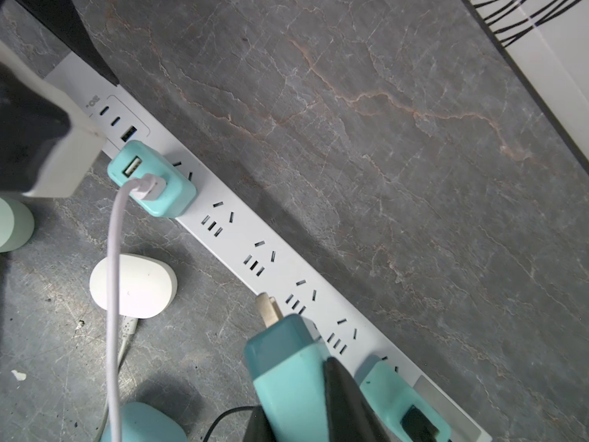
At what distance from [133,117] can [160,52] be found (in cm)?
5.4

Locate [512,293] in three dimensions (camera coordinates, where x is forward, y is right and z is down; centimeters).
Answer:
(32.0, 24.7, 7.8)

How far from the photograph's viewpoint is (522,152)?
0.336 metres

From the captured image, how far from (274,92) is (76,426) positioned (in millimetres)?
288

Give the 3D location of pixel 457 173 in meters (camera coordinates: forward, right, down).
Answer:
(0.305, 0.178, -0.049)

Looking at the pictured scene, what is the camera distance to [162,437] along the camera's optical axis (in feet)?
0.597

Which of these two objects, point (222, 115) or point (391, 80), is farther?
point (391, 80)

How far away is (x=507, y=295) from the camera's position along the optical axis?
1.046ft

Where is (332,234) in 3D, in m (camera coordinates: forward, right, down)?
(0.251, 0.035, 0.012)

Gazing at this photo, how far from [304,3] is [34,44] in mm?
209

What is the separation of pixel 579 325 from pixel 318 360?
44.2 centimetres

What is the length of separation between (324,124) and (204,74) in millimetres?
110

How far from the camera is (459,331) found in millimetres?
301

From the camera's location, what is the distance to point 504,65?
12.90 inches

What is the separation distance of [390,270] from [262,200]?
0.489ft

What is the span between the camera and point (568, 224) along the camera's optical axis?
35.2cm

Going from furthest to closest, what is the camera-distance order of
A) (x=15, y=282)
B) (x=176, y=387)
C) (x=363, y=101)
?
(x=363, y=101), (x=176, y=387), (x=15, y=282)

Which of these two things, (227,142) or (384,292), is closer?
(227,142)

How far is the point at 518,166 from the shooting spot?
1.097ft

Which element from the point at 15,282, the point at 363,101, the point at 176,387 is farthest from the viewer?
the point at 363,101

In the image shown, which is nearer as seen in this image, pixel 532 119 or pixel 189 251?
pixel 189 251

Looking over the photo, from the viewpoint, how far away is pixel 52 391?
0.573 feet

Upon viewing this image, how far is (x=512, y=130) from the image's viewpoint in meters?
0.331
